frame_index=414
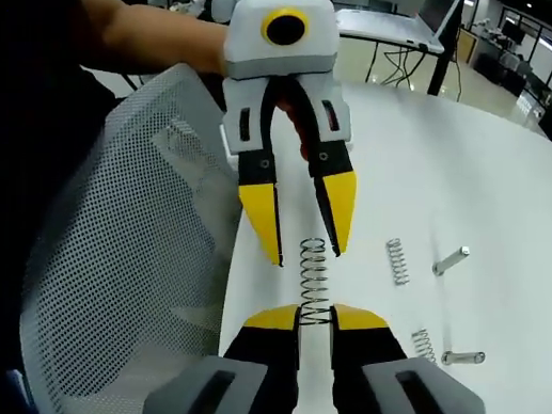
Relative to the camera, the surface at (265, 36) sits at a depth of 10.4 cm.
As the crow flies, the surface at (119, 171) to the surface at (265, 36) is 16.6 cm.
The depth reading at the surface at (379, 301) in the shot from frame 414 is 19.7 cm.
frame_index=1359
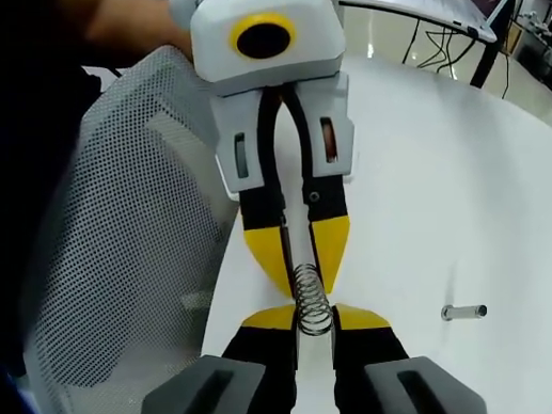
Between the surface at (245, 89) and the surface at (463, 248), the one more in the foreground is the surface at (245, 89).
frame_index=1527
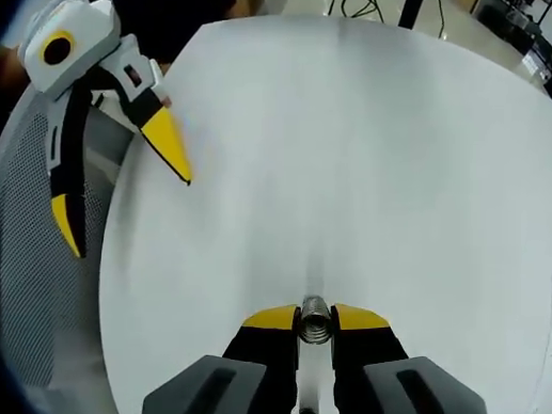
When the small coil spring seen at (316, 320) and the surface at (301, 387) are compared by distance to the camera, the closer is the small coil spring seen at (316, 320).
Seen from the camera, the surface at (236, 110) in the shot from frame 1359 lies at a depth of 11.7 cm.
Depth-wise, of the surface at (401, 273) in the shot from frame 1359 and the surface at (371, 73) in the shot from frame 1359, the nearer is the surface at (401, 273) in the shot from frame 1359.
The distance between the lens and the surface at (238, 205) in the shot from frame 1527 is 18.7 cm.
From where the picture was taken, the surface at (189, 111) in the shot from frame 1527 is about 23.4 cm away.
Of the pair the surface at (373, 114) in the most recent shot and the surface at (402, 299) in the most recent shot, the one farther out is the surface at (373, 114) in the most recent shot.
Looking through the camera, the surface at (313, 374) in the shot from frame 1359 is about 16.0 cm away.
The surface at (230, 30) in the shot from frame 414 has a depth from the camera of 10.4 cm.
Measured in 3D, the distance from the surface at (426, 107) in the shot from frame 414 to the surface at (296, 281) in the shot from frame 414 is 46.4 cm.
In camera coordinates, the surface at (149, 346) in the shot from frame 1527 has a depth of 15.4 cm.
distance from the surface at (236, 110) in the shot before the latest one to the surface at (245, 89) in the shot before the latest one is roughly 1.3 cm
